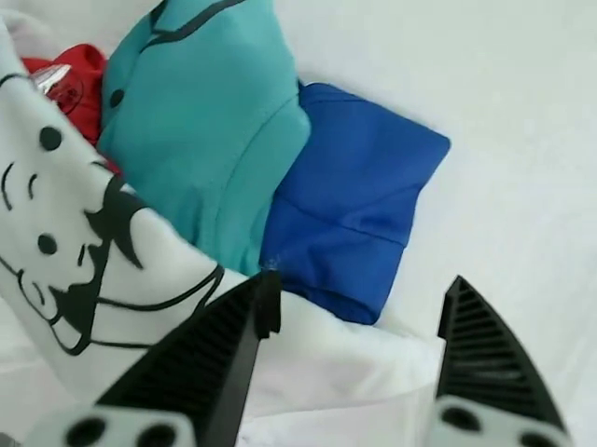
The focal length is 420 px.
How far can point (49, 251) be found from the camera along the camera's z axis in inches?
6.65

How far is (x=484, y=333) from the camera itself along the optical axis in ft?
0.320

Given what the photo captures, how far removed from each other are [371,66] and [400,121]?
3.7cm

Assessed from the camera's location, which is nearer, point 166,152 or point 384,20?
point 166,152

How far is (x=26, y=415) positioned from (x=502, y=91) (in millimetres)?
362

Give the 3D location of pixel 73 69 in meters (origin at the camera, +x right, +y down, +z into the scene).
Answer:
(-0.111, -0.076, 0.208)

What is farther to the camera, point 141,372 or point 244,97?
point 244,97

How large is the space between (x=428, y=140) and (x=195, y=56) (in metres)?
0.114

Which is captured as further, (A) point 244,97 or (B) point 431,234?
(B) point 431,234

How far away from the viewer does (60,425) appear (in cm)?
7.1

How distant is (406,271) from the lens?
0.752ft

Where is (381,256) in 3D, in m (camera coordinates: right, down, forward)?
(0.043, 0.017, 0.216)

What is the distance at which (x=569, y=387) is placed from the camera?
220 millimetres

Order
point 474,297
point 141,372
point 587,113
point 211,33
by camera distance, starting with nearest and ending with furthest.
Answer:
point 141,372
point 474,297
point 211,33
point 587,113

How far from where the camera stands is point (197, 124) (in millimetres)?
172

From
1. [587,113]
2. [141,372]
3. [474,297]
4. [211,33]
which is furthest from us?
[587,113]

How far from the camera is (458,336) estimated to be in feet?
0.320

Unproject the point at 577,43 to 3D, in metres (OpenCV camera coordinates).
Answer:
(0.132, -0.086, 0.199)

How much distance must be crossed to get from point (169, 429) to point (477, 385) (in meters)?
0.059

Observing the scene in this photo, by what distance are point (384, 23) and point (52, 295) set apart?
20.0 centimetres

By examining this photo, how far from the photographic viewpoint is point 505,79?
0.207m

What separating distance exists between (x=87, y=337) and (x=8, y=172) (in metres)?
0.074

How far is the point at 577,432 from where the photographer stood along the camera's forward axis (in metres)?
0.221
